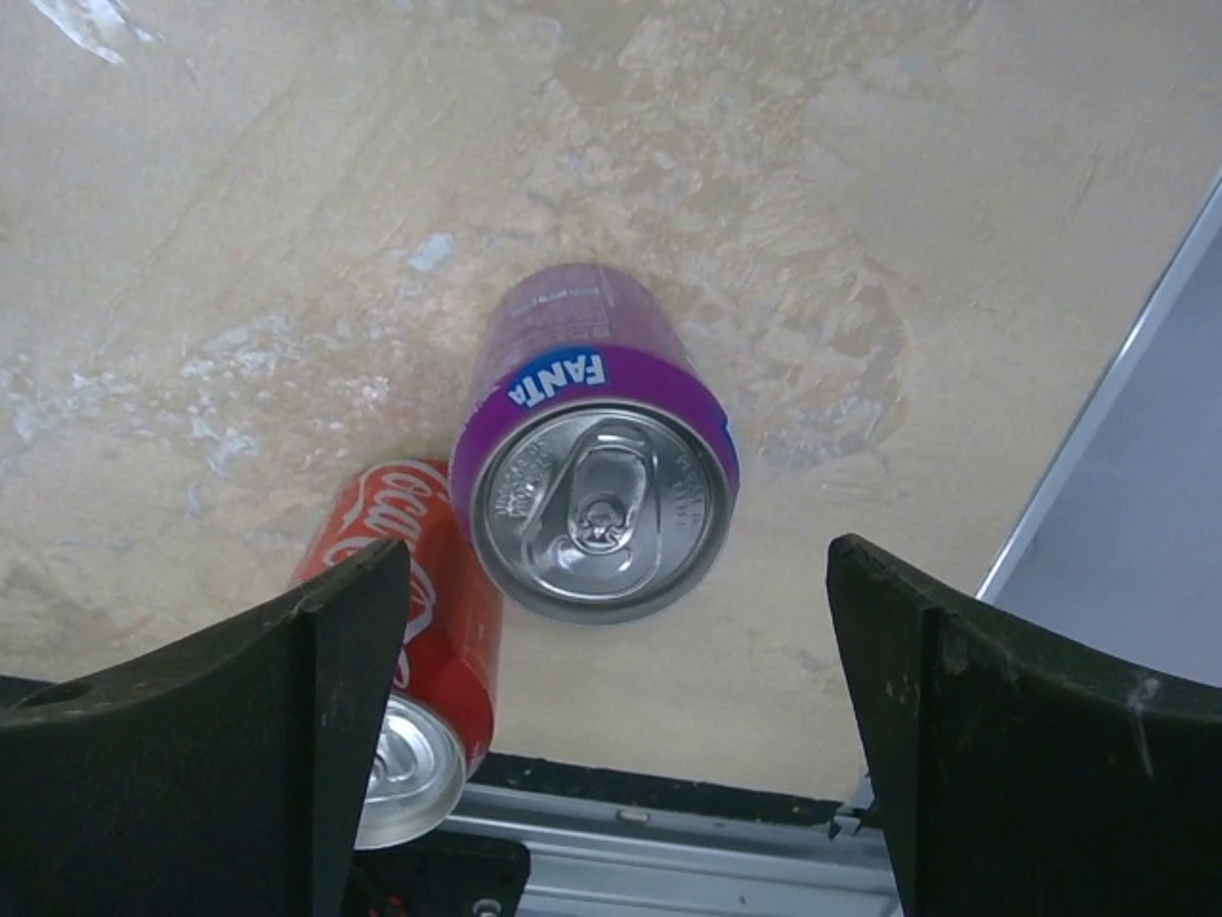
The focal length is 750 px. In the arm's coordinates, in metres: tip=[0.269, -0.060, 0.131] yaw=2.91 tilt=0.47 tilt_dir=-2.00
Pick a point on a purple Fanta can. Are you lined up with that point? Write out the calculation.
Purple Fanta can: at (596, 501)
Going straight down, the gripper lands at: (614, 527)
Error right in the picture ≈ -0.004 m
Error up in the picture ≈ 0.006 m
Picture right, in the arm's axes = (cos(yaw), sin(yaw)) = (cos(2.91), sin(2.91)) = (-0.973, 0.230)
Picture up, in the arm's axes = (-sin(yaw), cos(yaw)) = (-0.230, -0.973)
Move = error right * picture right + error up * picture up = -0.004 * (-0.973, 0.230) + 0.006 * (-0.230, -0.973) = (0.003, -0.007) m
New position = tip + move = (0.269, -0.060) + (0.003, -0.007) = (0.272, -0.067) m
Distance to move = sqrt(0.003^2 + (-0.007)^2) = 0.008 m
Lined up (within 0.02 m)? 0.008 < 0.02, so yes
